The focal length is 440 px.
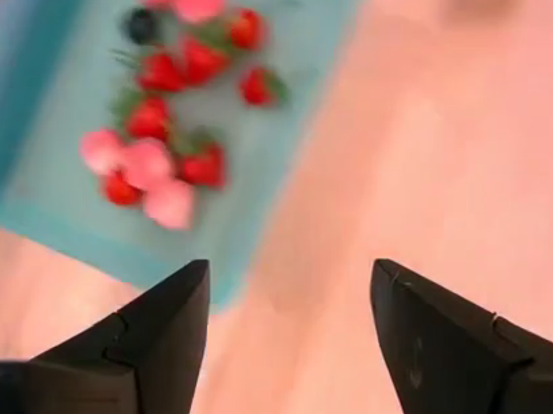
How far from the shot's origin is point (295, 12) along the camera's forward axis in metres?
0.306

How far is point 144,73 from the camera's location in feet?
0.924

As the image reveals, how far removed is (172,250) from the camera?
0.946 ft

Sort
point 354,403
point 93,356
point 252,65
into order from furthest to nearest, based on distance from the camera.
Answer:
point 252,65 > point 354,403 > point 93,356

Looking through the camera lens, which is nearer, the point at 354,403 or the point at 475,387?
the point at 475,387

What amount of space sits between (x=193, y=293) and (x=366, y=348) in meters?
0.220

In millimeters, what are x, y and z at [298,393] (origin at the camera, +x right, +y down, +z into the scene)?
(13, 118, 276)

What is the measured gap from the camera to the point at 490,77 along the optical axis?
0.986 ft

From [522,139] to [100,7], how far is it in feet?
1.012

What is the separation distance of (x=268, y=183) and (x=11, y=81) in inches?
6.97

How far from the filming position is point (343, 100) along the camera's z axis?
300 millimetres

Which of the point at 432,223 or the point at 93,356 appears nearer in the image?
the point at 93,356

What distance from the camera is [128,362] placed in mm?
59

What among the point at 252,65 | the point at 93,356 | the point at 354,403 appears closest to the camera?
the point at 93,356

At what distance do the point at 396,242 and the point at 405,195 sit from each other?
32 mm

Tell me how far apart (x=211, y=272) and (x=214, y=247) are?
1.6cm

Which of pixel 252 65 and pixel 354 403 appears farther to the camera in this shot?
pixel 252 65

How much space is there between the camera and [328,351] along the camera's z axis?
279mm

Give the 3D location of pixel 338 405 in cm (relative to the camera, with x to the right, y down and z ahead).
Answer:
(3.8, 12.5, 27.5)

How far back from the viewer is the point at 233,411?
0.275 metres

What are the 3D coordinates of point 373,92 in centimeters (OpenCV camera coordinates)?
(6.6, -7.8, 30.1)

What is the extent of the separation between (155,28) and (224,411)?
25.8 centimetres

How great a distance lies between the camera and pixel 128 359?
6.0cm
